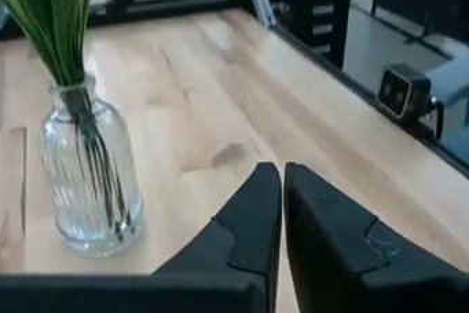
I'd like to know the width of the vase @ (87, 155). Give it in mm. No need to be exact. 57
